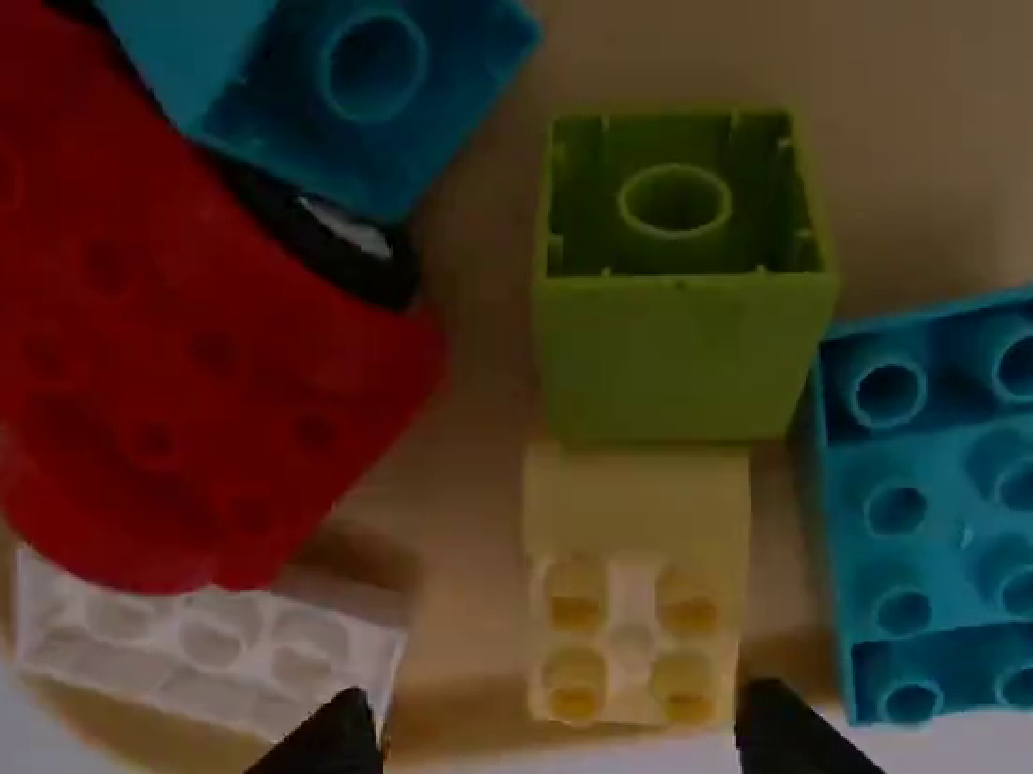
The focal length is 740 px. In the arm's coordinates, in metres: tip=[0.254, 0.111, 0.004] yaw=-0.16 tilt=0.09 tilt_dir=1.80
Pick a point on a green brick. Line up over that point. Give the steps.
Green brick: at (684, 357)
Where the gripper would land: (564, 645)
Error right in the image: about 0.015 m
Error up in the image: about 0.046 m
Image right, in the arm's axes = (cos(yaw), sin(yaw)) = (cos(-0.16), sin(-0.16)) = (0.987, -0.159)
Image up, in the arm's axes = (-sin(yaw), cos(yaw)) = (0.159, 0.987)
Move = error right * image right + error up * image up = 0.015 * (0.987, -0.159) + 0.046 * (0.159, 0.987) = (0.022, 0.043) m
Goal = tip + move = (0.254, 0.111) + (0.022, 0.043) = (0.276, 0.154) m
Length of the move = sqrt(0.022^2 + 0.043^2) = 0.048 m
Lined up already (within 0.02 m)? 0.048 >= 0.02, so no
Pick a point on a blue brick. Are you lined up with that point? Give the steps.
Blue brick: at (956, 500)
Where the gripper would land: (564, 645)
Error right in the image: about 0.053 m
Error up in the image: about 0.026 m
Image right, in the arm's axes = (cos(yaw), sin(yaw)) = (cos(-0.16), sin(-0.16)) = (0.987, -0.159)
Image up, in the arm's axes = (-sin(yaw), cos(yaw)) = (0.159, 0.987)
Move = error right * image right + error up * image up = 0.053 * (0.987, -0.159) + 0.026 * (0.159, 0.987) = (0.056, 0.017) m
Goal = tip + move = (0.254, 0.111) + (0.056, 0.017) = (0.310, 0.128) m
Length of the move = sqrt(0.056^2 + 0.017^2) = 0.059 m
Lined up (within 0.02 m)? 0.059 >= 0.02, so no
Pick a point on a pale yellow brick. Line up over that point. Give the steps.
Pale yellow brick: at (637, 639)
Where the gripper would land: (564, 645)
Error right in the image: about 0.011 m
Error up in the image: about 0.001 m
Image right, in the arm's axes = (cos(yaw), sin(yaw)) = (cos(-0.16), sin(-0.16)) = (0.987, -0.159)
Image up, in the arm's axes = (-sin(yaw), cos(yaw)) = (0.159, 0.987)
Move = error right * image right + error up * image up = 0.011 * (0.987, -0.159) + 0.001 * (0.159, 0.987) = (0.011, -0.001) m
Goal = tip + move = (0.254, 0.111) + (0.011, -0.001) = (0.265, 0.110) m
Length of the move = sqrt(0.011^2 + (-0.001)^2) = 0.011 m
Lined up already (within 0.02 m)? 0.011 < 0.02, so yes
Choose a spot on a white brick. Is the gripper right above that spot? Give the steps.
White brick: at (205, 649)
Where the gripper would land: (564, 645)
Error right in the image: about -0.060 m
Error up in the image: about -0.007 m
Image right, in the arm's axes = (cos(yaw), sin(yaw)) = (cos(-0.16), sin(-0.16)) = (0.987, -0.159)
Image up, in the arm's axes = (-sin(yaw), cos(yaw)) = (0.159, 0.987)
Move = error right * image right + error up * image up = -0.060 * (0.987, -0.159) + (-0.007) * (0.159, 0.987) = (-0.060, 0.003) m
Goal = tip + move = (0.254, 0.111) + (-0.060, 0.003) = (0.194, 0.114) m
Length of the move = sqrt((-0.060)^2 + 0.003^2) = 0.060 m
Lined up (within 0.02 m)? 0.060 >= 0.02, so no
